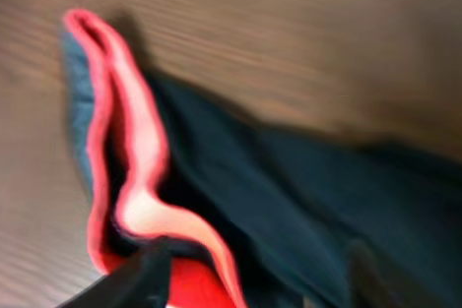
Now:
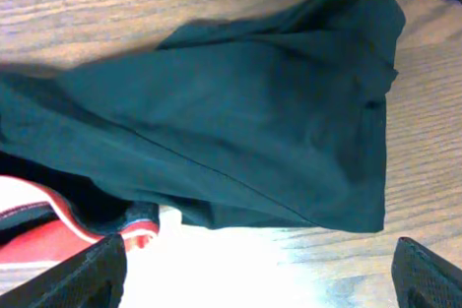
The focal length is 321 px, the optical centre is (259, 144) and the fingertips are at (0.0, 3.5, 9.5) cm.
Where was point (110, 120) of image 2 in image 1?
[309, 201]
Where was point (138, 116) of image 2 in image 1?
[334, 209]
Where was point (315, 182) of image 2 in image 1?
out of view
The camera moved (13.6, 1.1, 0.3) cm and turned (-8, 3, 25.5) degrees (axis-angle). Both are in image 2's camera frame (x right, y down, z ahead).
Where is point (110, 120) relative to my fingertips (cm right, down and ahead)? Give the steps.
In image 1: (309, 201)
Lens distortion: small
Without the rotation = (309, 201) rotated by (8, -3, -25.5) degrees = (302, 134)
Disparity in x = 302 - 110 = 192 px
Pixels from centre = 302 - 259 = 43 px
Depth = (focal length * move right - pixels from centre * move ahead) / disparity = (321 * 13.6 - 43 * 0.3) / 192 = (4365.6 - 12.9) / 192 = 4352.7 / 192 = 22.7 cm
Right of the camera = (x - centre x) * depth / focal length = (110 - 259) * 22.7 / 321 = -10.5 cm
Down from the camera = (y - centre y) * depth / focal length = (120 - 144) * 22.7 / 321 = -1.7 cm
From the fingertips = (right, down, depth) - fingertips = (-10.5, -1.7, 22.7) - (0.0, 3.5, 9.5) = (-10.5, -5.2, 13.2) cm
Is that point where the fingertips would close? no
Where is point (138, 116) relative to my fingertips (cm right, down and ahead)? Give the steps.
In image 1: (334, 209)
Lens distortion: small
Without the rotation = (334, 209) rotated by (8, -3, -25.5) degrees = (327, 130)
Disparity in x = 327 - 138 = 189 px
Pixels from centre = 327 - 259 = 68 px
Depth = (focal length * move right - pixels from centre * move ahead) / disparity = (321 * 13.6 - 68 * 0.3) / 189 = (4365.6 - 20.4) / 189 = 4345.2 / 189 = 23.0 cm
Right of the camera = (x - centre x) * depth / focal length = (138 - 259) * 23.0 / 321 = -8.7 cm
Down from the camera = (y - centre y) * depth / focal length = (116 - 144) * 23.0 / 321 = -2.0 cm
From the fingertips = (right, down, depth) - fingertips = (-8.7, -2.0, 23.0) - (0.0, 3.5, 9.5) = (-8.7, -5.5, 13.5) cm
Is that point where the fingertips would close? no
